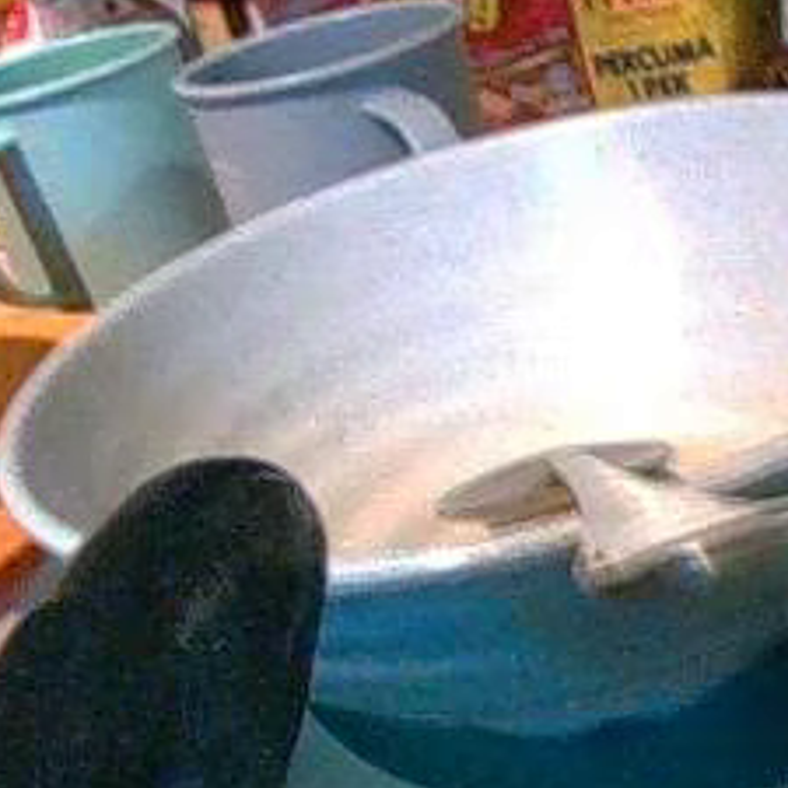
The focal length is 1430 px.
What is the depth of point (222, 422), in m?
0.245
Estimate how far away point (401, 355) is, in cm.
26.5
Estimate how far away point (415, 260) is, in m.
0.269
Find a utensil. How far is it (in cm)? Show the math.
Pixel: (337, 96)
Edges: (205, 145), (464, 47)
Apparent size = √((464 − 205)² + (145 − 47)²) = 277 px
Physical size ≈ 7.1 cm
Distance from the camera = focal length × physical size / apparent size = 1430 × 7.1 / 277 = 36.7 cm
